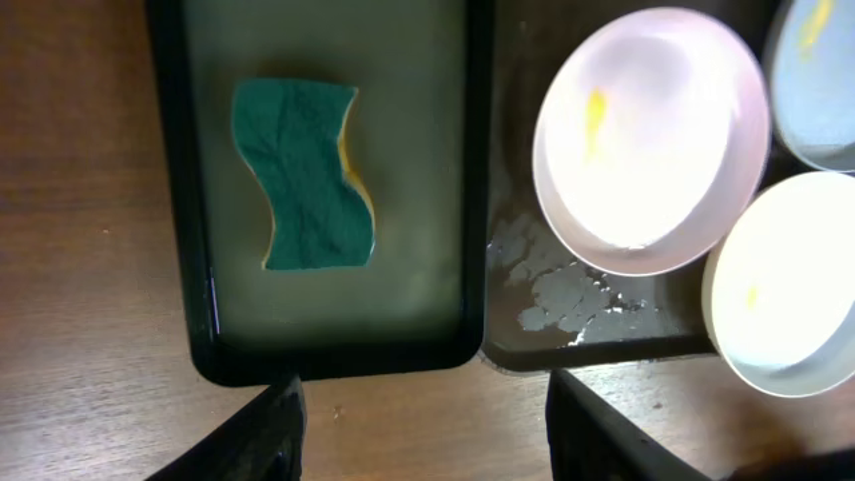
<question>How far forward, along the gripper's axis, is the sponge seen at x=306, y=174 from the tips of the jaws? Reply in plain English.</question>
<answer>For the fingertips to be even with the sponge seen at x=306, y=174, the arm must advance 18.4 centimetres.</answer>
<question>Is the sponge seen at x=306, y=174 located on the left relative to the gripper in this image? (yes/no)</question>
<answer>yes</answer>
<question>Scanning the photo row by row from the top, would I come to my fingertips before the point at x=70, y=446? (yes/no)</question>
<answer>Yes.</answer>
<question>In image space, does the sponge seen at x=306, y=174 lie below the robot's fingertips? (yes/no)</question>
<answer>No.</answer>
